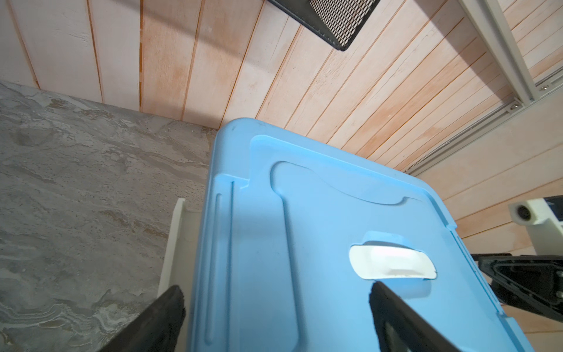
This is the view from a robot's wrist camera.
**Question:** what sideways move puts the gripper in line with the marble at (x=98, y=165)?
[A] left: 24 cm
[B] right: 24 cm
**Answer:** [A] left: 24 cm

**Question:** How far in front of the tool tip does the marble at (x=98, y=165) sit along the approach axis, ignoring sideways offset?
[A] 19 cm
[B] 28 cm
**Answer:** [A] 19 cm

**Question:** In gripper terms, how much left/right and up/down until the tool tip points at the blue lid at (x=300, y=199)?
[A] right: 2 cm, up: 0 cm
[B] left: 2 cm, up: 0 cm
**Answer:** [A] right: 2 cm, up: 0 cm

